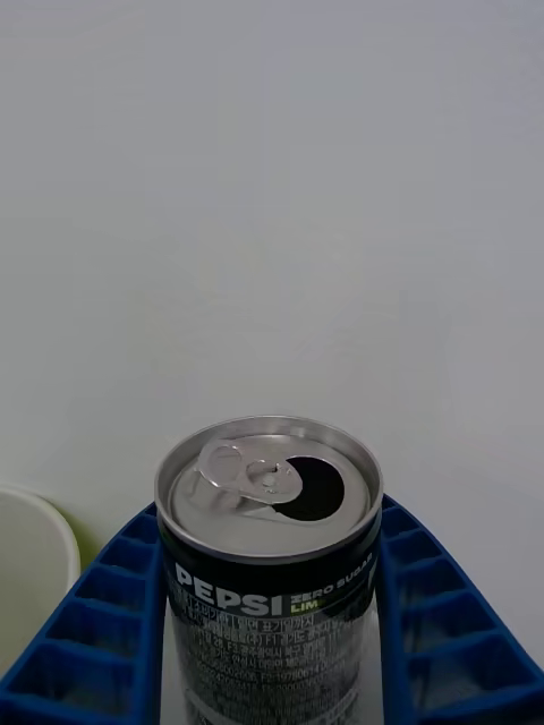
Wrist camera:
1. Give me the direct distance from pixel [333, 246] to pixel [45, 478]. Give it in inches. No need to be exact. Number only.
9
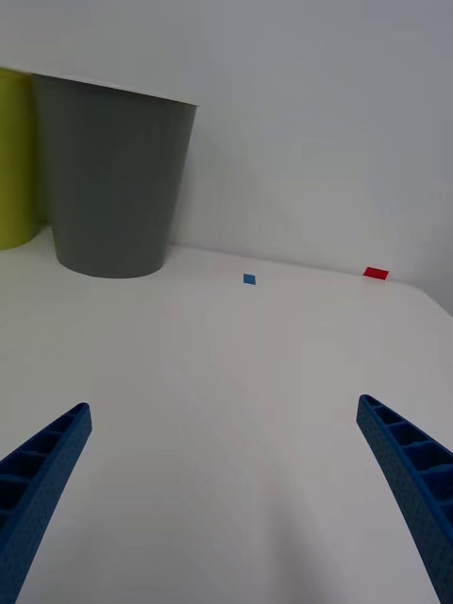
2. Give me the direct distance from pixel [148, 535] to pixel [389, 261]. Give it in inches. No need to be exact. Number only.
25
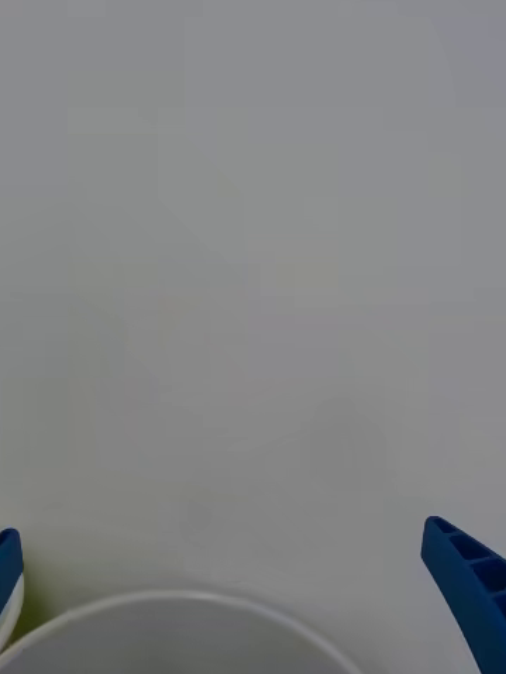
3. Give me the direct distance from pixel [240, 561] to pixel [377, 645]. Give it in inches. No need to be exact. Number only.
4
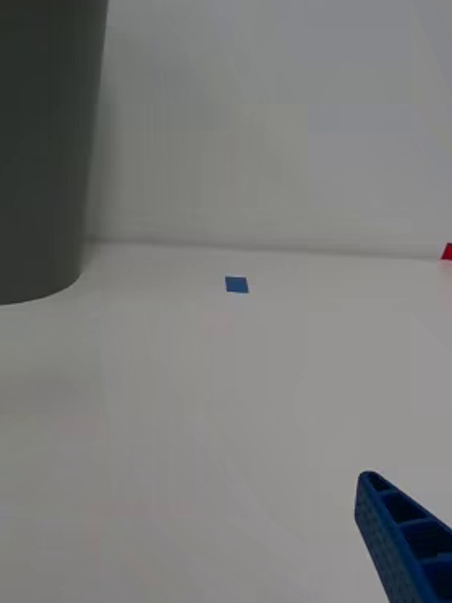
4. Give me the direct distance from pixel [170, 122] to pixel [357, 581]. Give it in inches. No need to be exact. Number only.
18
